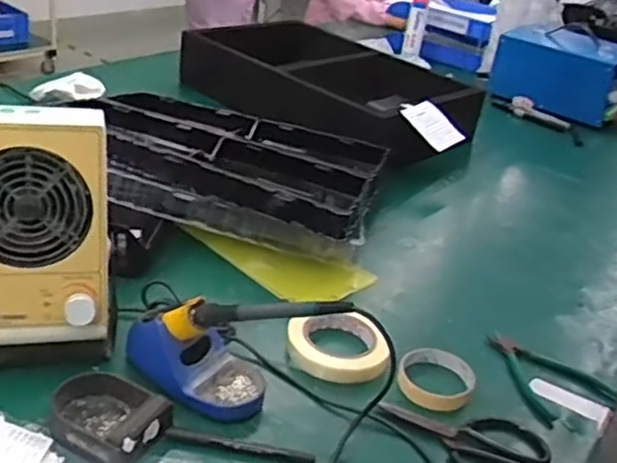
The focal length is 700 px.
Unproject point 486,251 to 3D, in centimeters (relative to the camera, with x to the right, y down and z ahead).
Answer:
(26.8, 3.0, 105.1)

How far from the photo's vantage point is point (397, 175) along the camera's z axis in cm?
118.4

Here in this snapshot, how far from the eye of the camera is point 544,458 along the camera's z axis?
674 millimetres

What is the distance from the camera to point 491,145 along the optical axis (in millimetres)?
1409

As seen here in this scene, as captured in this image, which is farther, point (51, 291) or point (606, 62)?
point (606, 62)

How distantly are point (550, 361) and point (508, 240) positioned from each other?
1.054 feet

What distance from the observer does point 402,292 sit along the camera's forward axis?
2.944 feet

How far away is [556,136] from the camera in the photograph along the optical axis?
5.049 ft

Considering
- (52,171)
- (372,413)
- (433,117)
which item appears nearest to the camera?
(52,171)

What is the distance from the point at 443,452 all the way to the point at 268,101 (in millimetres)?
856

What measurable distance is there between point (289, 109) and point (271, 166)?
33.9cm

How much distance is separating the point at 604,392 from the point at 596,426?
0.206ft

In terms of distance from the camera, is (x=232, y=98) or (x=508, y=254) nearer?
(x=508, y=254)

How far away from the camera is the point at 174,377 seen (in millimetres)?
672

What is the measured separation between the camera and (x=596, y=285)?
100.5cm

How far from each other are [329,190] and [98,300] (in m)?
0.420

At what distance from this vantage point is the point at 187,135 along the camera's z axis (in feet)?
3.373

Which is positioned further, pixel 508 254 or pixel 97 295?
pixel 508 254

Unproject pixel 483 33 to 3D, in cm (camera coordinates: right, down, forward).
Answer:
(44.3, -50.3, 177.3)

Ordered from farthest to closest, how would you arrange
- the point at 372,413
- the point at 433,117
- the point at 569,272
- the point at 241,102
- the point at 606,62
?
the point at 606,62
the point at 241,102
the point at 433,117
the point at 569,272
the point at 372,413

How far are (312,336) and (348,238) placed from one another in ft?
0.505

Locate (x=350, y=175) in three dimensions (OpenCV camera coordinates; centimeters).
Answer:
(5.9, -7.9, 98.3)

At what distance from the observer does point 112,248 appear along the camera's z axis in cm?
69.2
